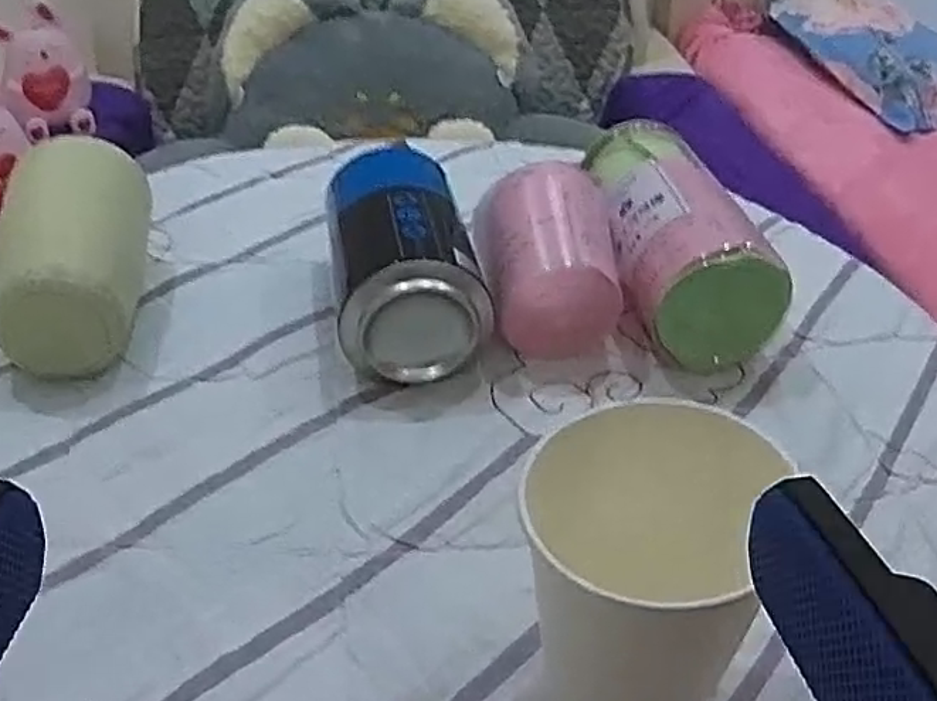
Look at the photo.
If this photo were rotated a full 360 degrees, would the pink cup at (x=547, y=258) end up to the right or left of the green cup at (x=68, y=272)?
right
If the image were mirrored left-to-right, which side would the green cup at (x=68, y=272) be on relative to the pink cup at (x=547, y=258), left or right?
right
